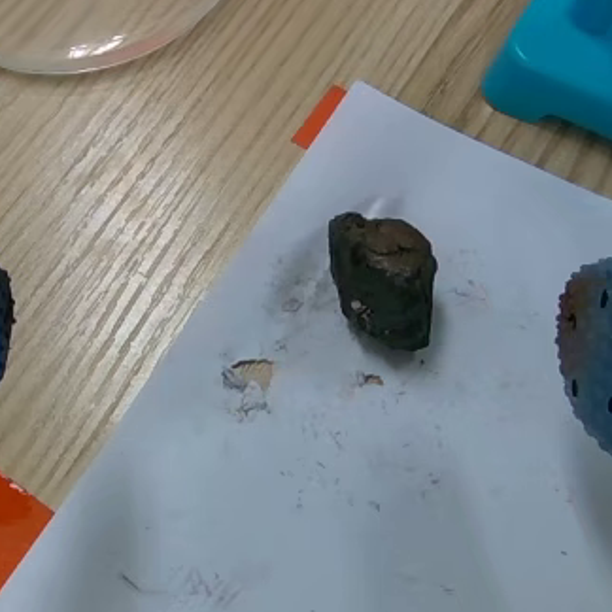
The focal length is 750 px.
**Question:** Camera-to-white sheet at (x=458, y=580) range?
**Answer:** 12.9 cm

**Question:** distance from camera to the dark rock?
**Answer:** 13.4 cm

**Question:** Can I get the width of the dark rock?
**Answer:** 1.9 cm

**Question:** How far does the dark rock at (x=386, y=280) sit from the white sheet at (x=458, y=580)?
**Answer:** 5.4 cm

